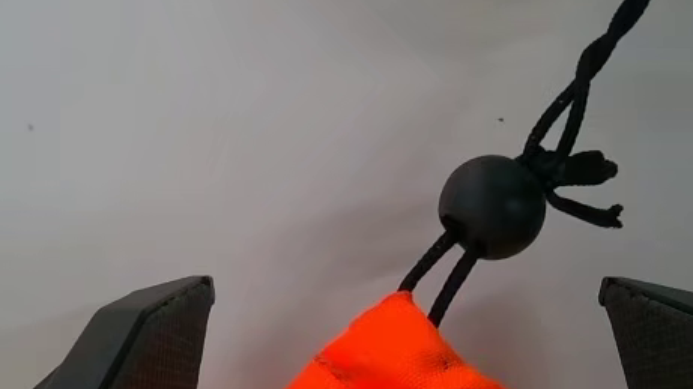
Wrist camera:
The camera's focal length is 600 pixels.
Depth of the black bead from the viewer?
(1) 2.3 inches
(2) 1.3 inches
(3) 3.8 inches
(3)
Tell me the width of the black bead in the real world.
(1) 1.2 inches
(2) 0.7 inches
(2)
